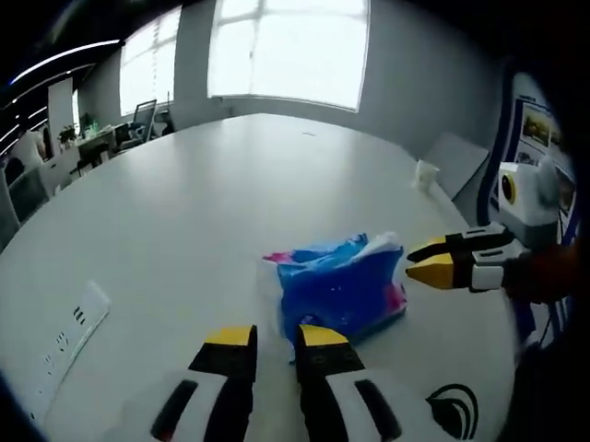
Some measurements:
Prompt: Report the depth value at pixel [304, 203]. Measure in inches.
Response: approx. 11.8 inches

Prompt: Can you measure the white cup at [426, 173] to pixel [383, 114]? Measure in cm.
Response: approx. 139.5 centimeters

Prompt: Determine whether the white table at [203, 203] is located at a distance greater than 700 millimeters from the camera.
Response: no

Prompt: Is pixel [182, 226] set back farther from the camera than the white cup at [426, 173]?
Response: no

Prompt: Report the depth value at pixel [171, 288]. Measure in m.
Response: approx. 0.168 meters

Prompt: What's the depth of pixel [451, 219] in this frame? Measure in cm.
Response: approx. 32.7 centimeters

